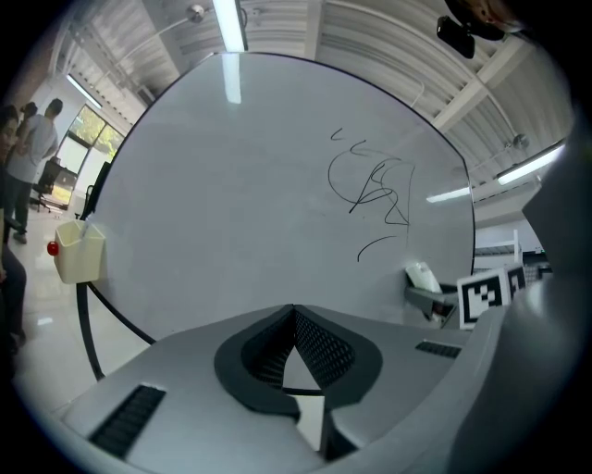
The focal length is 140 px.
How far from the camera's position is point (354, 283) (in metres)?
0.222

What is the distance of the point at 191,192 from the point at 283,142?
18.8 centimetres

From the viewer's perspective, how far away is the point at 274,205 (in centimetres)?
21.7

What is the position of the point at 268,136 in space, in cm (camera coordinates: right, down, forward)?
(-5.1, -18.6, 22.9)

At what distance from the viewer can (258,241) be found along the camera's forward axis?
208 millimetres

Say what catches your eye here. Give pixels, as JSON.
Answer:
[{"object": "eraser", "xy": [424, 278]}]

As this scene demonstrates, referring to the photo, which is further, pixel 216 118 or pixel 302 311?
pixel 216 118

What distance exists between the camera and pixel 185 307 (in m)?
0.179

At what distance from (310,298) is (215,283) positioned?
0.495 feet

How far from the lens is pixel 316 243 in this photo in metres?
0.220

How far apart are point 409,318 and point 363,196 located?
29.0cm

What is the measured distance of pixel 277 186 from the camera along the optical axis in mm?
221

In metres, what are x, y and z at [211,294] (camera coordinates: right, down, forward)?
(-0.132, 0.094, 0.189)

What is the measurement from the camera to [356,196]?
239 mm

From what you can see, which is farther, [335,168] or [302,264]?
[335,168]

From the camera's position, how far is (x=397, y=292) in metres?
0.234

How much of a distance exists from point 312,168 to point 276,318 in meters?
0.234

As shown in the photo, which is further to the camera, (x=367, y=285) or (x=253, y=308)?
(x=367, y=285)
